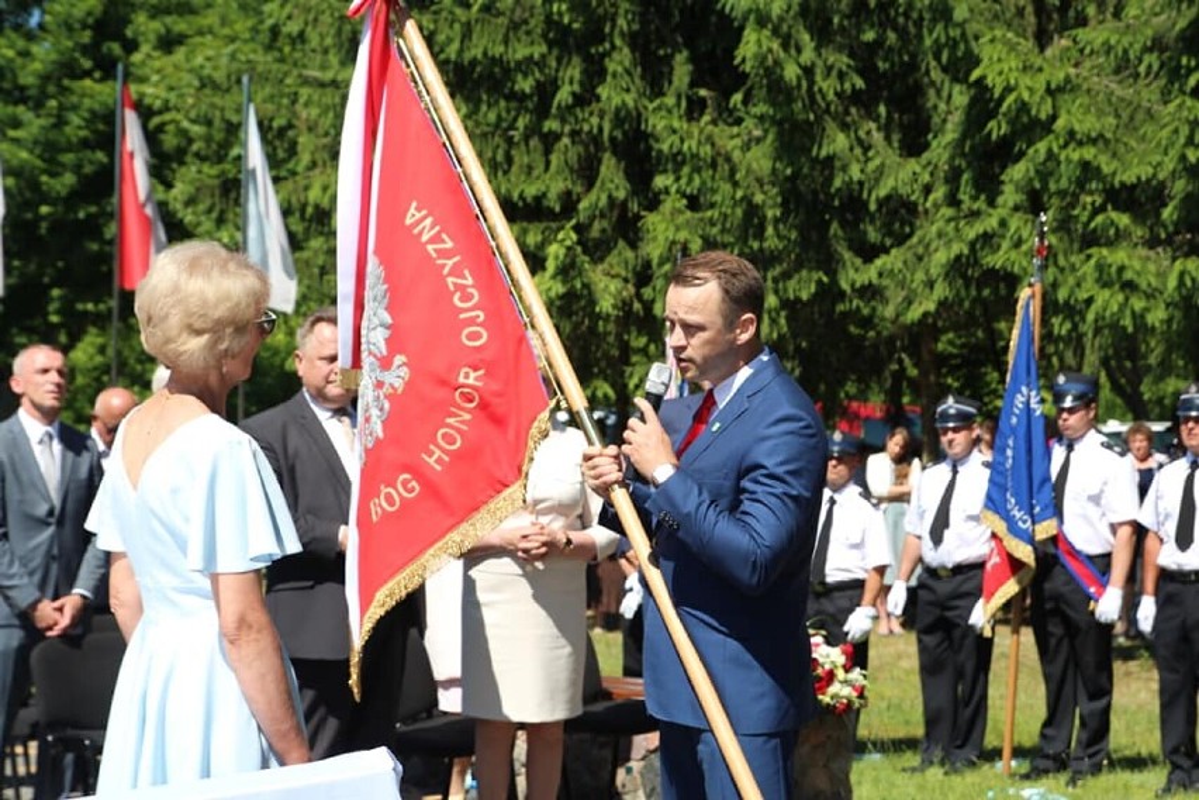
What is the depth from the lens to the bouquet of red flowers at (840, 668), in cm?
852.3
